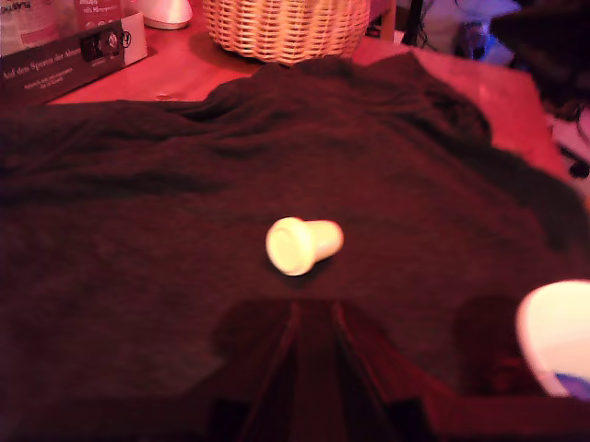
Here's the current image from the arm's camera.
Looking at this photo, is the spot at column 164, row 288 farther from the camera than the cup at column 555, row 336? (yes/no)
Yes
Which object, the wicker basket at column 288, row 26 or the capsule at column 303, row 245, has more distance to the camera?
The wicker basket, I'd say.
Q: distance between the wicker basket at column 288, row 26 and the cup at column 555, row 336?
Estimated: 44.6 cm.
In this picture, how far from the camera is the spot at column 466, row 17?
Close to 276.8 cm.
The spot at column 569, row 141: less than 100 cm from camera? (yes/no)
No
